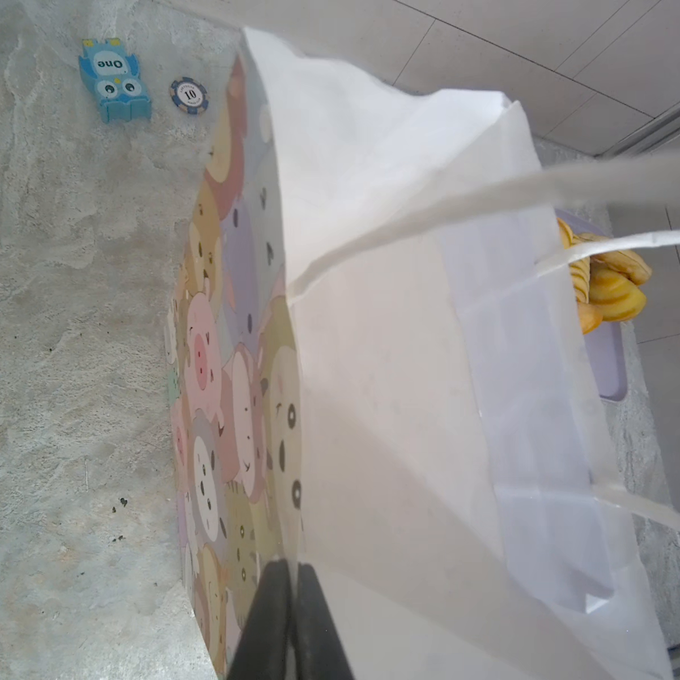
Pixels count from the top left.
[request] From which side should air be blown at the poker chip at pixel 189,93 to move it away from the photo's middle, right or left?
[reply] right
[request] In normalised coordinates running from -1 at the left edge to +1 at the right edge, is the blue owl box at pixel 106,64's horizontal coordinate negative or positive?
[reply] negative
